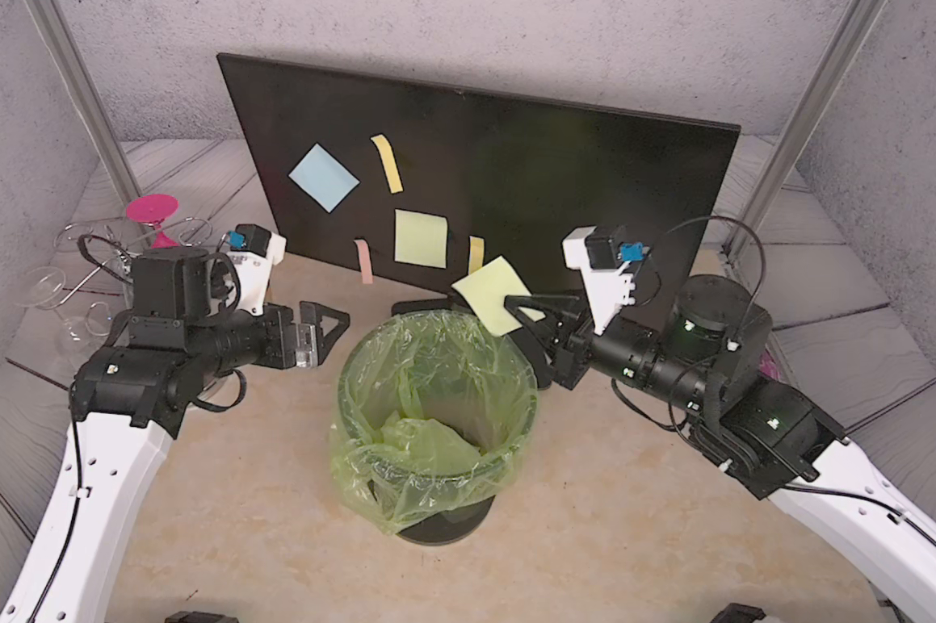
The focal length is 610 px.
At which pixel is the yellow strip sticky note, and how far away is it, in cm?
(394, 179), 77.2 cm
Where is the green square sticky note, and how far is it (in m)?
(421, 238), 0.829 m
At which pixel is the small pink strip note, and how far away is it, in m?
(366, 265), 0.932 m
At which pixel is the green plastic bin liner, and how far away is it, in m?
(436, 406), 0.883 m
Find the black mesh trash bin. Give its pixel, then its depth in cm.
(434, 407), 88.4 cm
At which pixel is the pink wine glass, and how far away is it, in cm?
(154, 207), 91.0 cm
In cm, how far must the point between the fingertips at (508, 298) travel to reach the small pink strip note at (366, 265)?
35.4
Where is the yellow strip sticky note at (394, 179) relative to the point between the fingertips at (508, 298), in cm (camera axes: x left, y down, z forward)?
12.1, -14.9, 14.8
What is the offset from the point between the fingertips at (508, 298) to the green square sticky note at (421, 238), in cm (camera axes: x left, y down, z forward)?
8.7, -8.0, 20.4
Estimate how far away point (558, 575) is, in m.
0.84
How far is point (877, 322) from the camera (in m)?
0.90
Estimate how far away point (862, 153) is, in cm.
92.1
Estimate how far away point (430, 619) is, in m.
0.80
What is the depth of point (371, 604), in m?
0.81
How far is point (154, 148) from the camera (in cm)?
109.2
